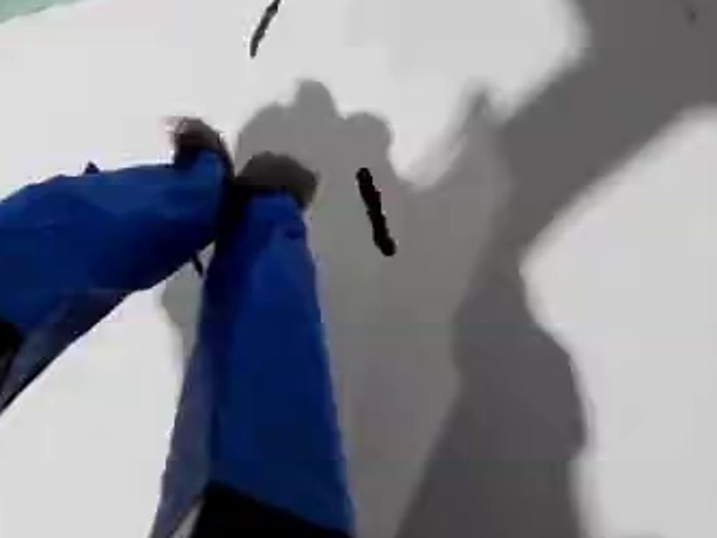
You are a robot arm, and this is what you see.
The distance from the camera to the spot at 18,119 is 9 inches.
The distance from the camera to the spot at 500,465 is 8 inches.
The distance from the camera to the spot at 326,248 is 8 inches.
